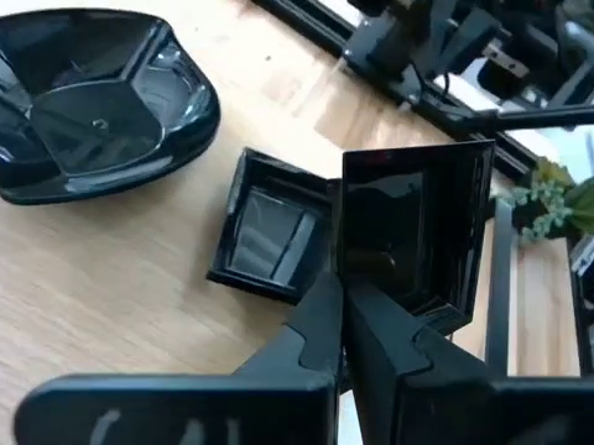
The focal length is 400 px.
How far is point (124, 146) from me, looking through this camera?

approx. 17.3 cm

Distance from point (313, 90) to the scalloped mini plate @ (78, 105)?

approx. 37.7 cm

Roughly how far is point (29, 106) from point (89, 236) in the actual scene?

approx. 5.7 cm

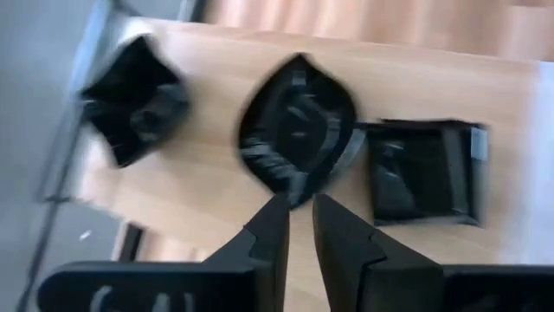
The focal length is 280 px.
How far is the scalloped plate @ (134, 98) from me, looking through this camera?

approx. 25.2 cm

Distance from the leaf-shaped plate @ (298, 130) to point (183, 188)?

approx. 11.3 cm

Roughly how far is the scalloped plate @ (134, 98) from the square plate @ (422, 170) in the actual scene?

approx. 24.2 cm

